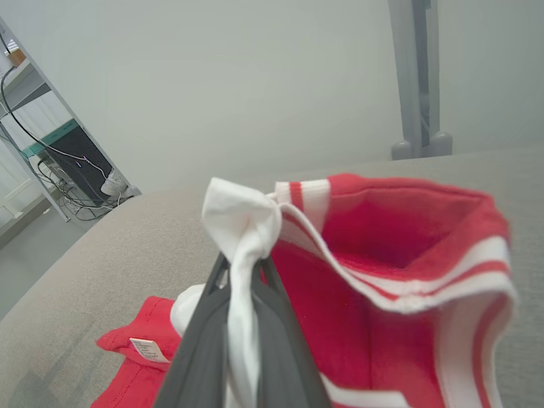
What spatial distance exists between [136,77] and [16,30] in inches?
17.60

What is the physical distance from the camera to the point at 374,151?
0.678m

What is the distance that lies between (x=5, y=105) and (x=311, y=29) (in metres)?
1.396

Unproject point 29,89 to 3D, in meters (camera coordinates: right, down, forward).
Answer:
(-1.009, -0.483, 1.078)

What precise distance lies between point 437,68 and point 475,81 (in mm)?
68

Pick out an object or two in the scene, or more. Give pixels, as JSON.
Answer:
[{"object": "garment", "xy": [241, 226]}]

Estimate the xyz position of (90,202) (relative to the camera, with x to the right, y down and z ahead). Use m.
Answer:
(-1.106, -0.013, 1.603)

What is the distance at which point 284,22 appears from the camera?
576mm

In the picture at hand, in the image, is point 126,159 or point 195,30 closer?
point 195,30

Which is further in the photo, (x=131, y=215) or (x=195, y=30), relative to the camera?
(x=195, y=30)

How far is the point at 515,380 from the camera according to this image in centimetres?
15.8

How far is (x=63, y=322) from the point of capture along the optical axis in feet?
1.136

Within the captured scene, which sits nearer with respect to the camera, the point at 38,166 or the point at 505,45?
the point at 505,45

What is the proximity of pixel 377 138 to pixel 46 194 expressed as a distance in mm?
1963

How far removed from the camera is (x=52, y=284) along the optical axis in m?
0.455

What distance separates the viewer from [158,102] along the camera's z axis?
79.7cm

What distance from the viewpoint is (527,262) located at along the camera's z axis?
211mm

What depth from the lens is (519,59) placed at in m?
0.499
